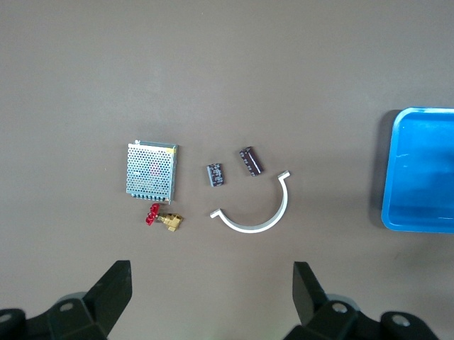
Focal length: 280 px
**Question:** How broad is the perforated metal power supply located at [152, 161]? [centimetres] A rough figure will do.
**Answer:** 10

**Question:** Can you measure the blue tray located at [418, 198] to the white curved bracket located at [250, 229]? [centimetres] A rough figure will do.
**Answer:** 38

